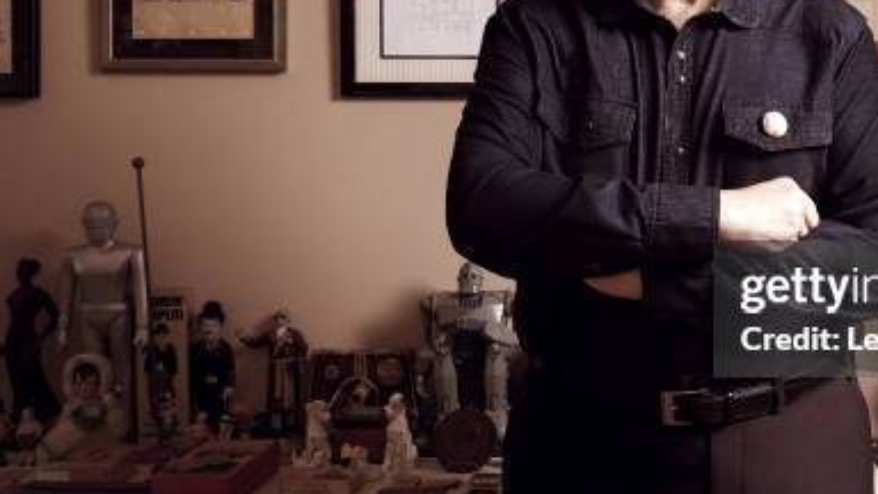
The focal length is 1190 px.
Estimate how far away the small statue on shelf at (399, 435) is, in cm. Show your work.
Edges: (402, 393), (398, 479)
Physical size: about 14.5 cm
Size in pixels = sqrt((402 - 398)^2 + (479 - 393)^2) = 86 px
Distance from the camera = focal length * physical size / size in pixels = 1190 * 14.5 / 86 = 200.6 cm
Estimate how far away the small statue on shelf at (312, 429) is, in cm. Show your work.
Edges: (322, 400), (312, 466)
Physical size: about 11.3 cm
Size in pixels = sqrt((322 - 312)^2 + (466 - 400)^2) = 67 px
Distance from the camera = focal length * physical size / size in pixels = 1190 * 11.3 / 67 = 200.7 cm
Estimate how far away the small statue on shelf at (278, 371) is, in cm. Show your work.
Edges: (269, 314), (289, 435)
Physical size: about 22.3 cm
Size in pixels = sqrt((289 - 269)^2 + (435 - 314)^2) = 123 px
Distance from the camera = focal length * physical size / size in pixels = 1190 * 22.3 / 123 = 215.7 cm
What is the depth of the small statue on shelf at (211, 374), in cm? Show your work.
Edges: (212, 300), (211, 432)
Physical size: about 24.1 cm
Size in pixels = sqrt((212 - 211)^2 + (432 - 300)^2) = 132 px
Distance from the camera = focal length * physical size / size in pixels = 1190 * 24.1 / 132 = 217.3 cm
